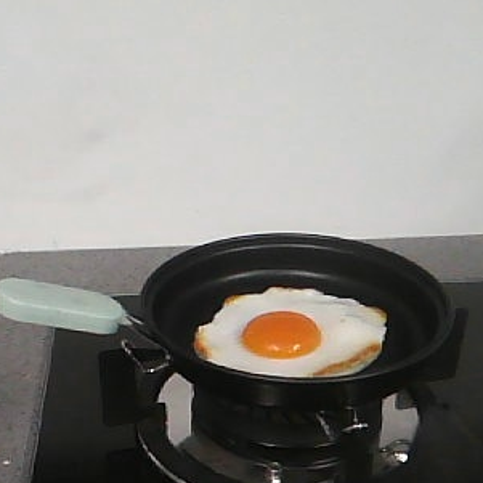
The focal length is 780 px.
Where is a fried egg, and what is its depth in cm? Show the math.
Pixel: (291, 334)
Opposite edges: (196, 332), (385, 332)
Apparent size = 385 - 196 = 189 px
Physical size: about 10.1 cm
Depth = focal length * physical size / apparent size = 780 * 10.1 / 189 = 41.7 cm
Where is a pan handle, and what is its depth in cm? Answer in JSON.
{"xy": [56, 304], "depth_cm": 37.8}
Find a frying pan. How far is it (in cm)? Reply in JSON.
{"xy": [185, 310], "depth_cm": 46.7}
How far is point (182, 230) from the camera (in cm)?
71.1
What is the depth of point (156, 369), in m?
0.433
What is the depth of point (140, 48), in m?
0.629
